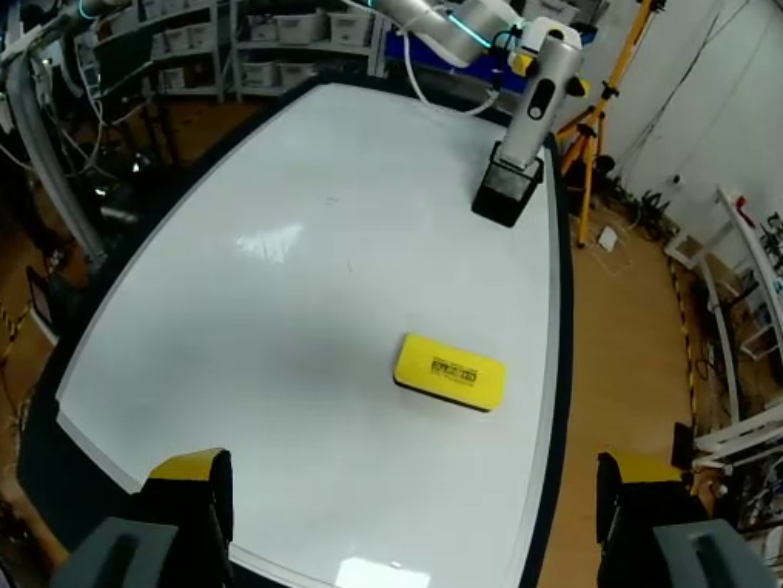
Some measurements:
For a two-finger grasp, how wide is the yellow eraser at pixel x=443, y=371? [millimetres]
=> Probably around 52 mm.
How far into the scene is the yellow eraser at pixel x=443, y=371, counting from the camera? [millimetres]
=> I'd say 309 mm.
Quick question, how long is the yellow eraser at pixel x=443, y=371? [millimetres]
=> I'd guess 106 mm.
